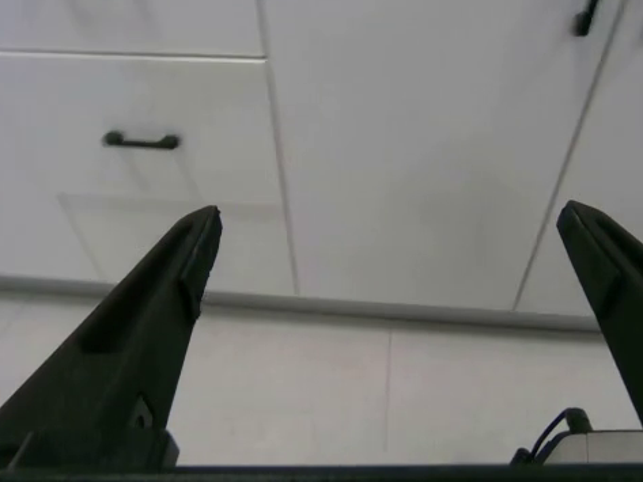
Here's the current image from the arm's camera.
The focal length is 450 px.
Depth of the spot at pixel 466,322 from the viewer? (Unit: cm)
about 83.3 cm
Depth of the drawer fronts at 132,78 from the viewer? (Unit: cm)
about 57.8 cm
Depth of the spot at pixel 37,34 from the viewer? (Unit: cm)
about 57.2 cm
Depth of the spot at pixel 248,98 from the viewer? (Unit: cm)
about 56.8 cm
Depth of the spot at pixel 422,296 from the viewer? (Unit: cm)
about 74.7 cm
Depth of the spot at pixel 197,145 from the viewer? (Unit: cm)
about 62.3 cm
